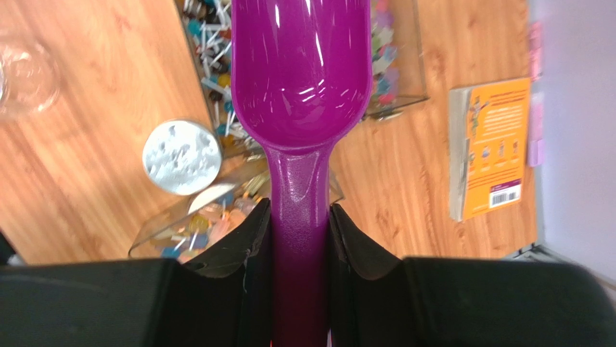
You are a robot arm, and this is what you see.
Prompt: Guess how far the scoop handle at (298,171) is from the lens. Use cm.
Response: approximately 11.4 centimeters

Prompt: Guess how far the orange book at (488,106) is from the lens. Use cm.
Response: approximately 43.4 centimeters

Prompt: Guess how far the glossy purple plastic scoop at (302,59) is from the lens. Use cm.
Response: approximately 12.0 centimeters

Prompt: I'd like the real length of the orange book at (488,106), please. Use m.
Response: approximately 0.195 meters

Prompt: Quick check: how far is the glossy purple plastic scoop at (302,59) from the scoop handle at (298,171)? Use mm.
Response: approximately 44 millimeters

